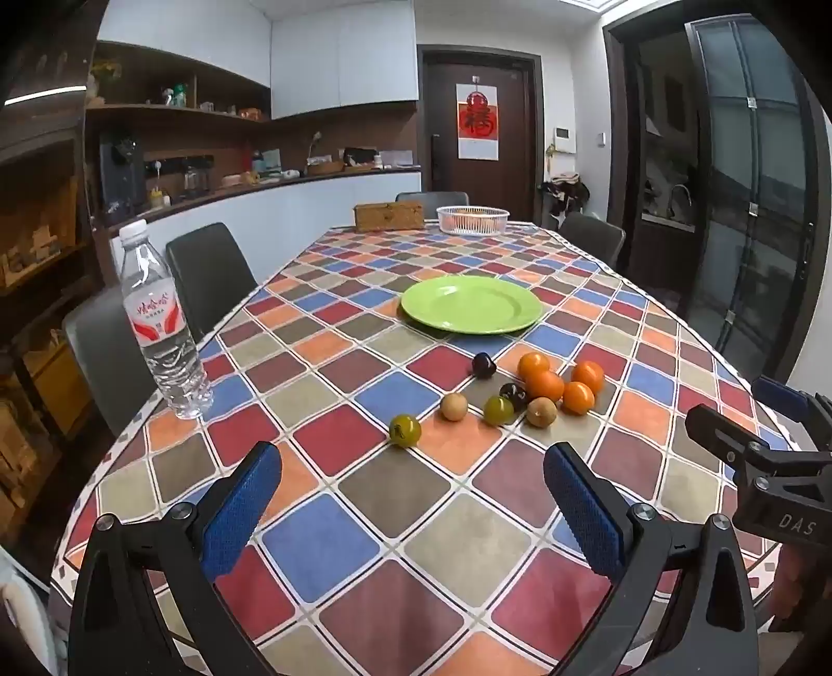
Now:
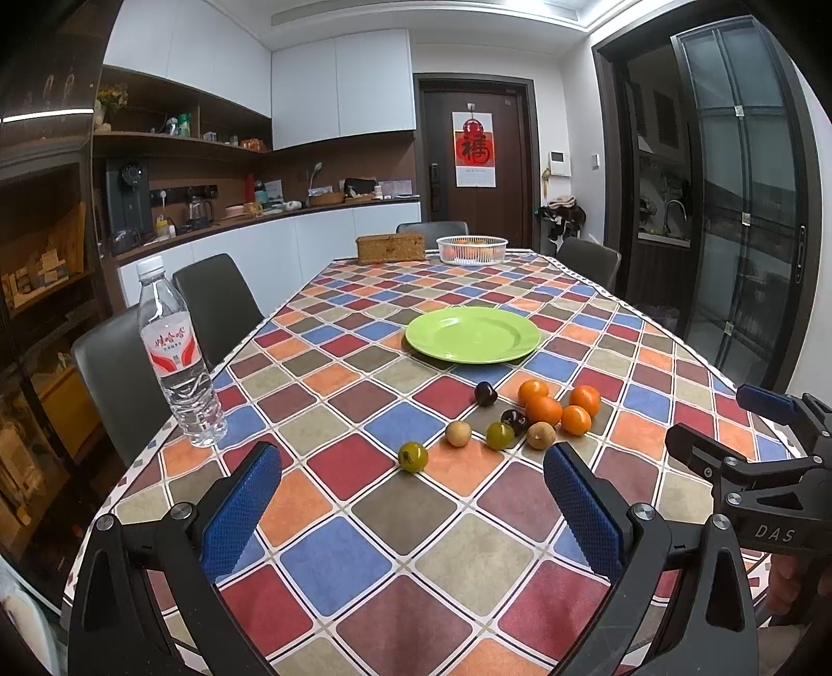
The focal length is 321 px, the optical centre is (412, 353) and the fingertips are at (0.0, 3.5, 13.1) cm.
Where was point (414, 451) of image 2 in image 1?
[406, 424]
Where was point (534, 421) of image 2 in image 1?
[534, 396]
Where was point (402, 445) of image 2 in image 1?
[394, 418]
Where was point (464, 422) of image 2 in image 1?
[460, 394]
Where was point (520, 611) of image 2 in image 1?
[515, 602]
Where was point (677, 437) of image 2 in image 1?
[699, 418]
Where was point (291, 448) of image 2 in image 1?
[277, 419]
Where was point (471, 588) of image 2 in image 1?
[464, 576]
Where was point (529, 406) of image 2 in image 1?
[529, 380]
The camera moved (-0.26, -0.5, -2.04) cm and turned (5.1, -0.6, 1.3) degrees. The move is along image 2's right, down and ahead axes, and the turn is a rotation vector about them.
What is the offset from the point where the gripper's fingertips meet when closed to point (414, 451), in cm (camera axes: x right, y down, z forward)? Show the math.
Same point in image 1: (406, 424)
Lens distortion: small
Corrected for the turn = (406, 424) rotated by (-5.1, 0.6, -1.3) degrees = (411, 455)
Disparity in y = 455 − 451 = 4 px, too small to triangulate
Depth ≈ 28.0 cm
Right of the camera ≈ 0.2 cm
Down from the camera ≈ 8.9 cm
From the fingertips = (right, down, depth) − fingertips = (0.2, 8.9, 28.0) − (0.0, 3.5, 13.1) = (0.2, 5.4, 14.9) cm
Between the fingers? no
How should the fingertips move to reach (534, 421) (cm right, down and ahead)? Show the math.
Same point in image 1: (534, 396)
Lens distortion: small
Corrected for the turn = (534, 396) rotated by (-5.1, 0.6, -1.3) degrees = (541, 423)
Disparity in x = 541 − 534 = 7 px, too small to triangulate
Depth ≈ 31.0 cm
Right of the camera ≈ 12.6 cm
Down from the camera ≈ 7.1 cm
From the fingertips = (right, down, depth) − fingertips = (12.6, 7.1, 31.0) − (0.0, 3.5, 13.1) = (12.6, 3.6, 17.9) cm
Between the fingers? no
